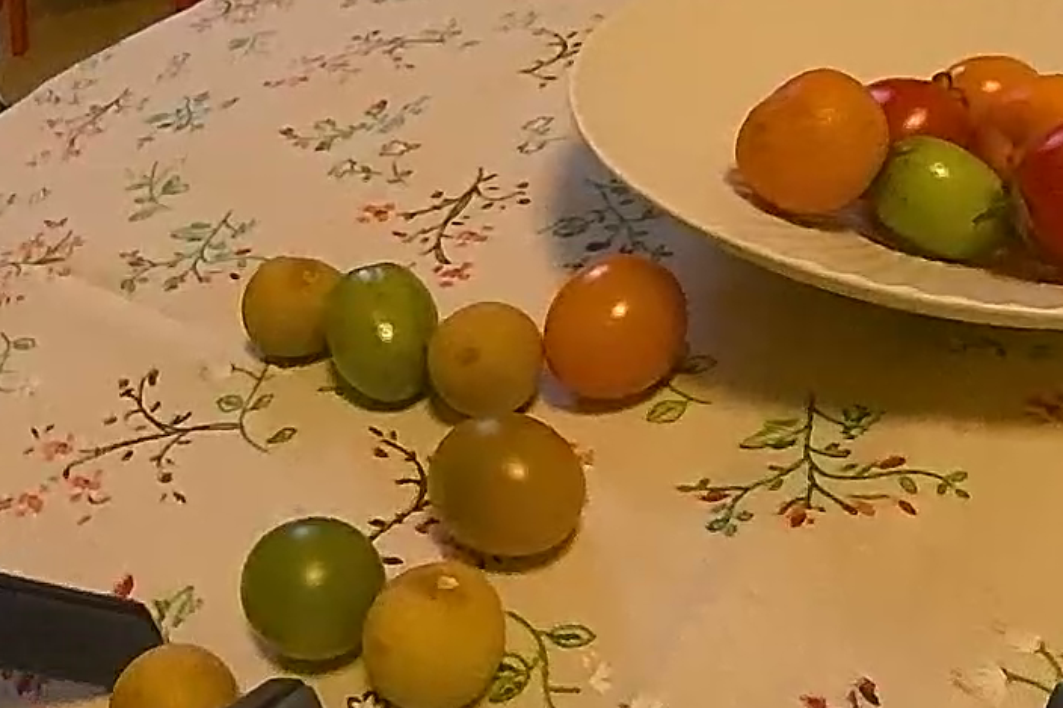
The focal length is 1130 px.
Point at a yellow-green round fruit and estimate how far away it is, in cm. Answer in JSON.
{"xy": [437, 628], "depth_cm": 18.5}
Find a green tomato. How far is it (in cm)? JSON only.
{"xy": [939, 200], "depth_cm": 25.3}
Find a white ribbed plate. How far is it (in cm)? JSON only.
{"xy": [663, 91], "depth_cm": 29.8}
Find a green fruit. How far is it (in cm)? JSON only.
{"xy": [311, 581], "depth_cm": 19.4}
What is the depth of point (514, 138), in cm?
34.5
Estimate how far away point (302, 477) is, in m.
0.24
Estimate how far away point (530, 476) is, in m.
0.21
